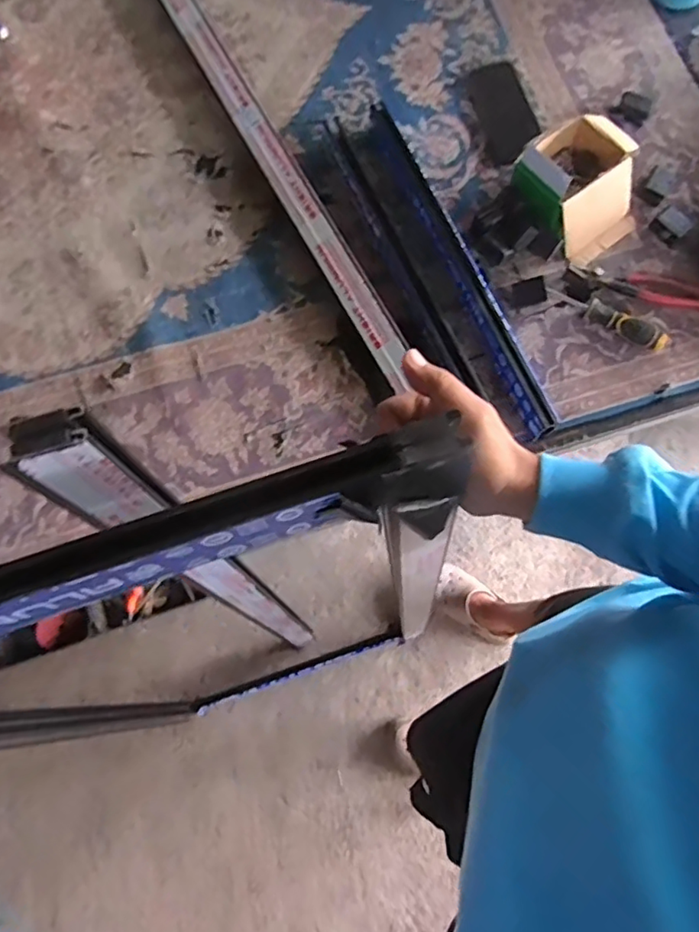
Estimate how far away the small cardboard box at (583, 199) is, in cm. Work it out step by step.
Edges: (545, 133), (621, 239)
True size parallel to the image plane ~ 17.5 cm
Apparent size = sqrt((621 - 545)**2 + (239 - 133)**2) = 130 px
Focal length ~ 570 px
Distance from the camera = focal length * true size / apparent size = 570 * 17.5 / 130 = 76.7 cm
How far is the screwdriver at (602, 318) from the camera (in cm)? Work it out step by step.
Edges: (546, 293), (670, 343)
True size parallel to the image plane ~ 17.6 cm
Apparent size = sqrt((670 - 546)**2 + (343 - 293)**2) = 134 px
Distance from the camera = focal length * true size / apparent size = 570 * 17.6 / 134 = 74.9 cm
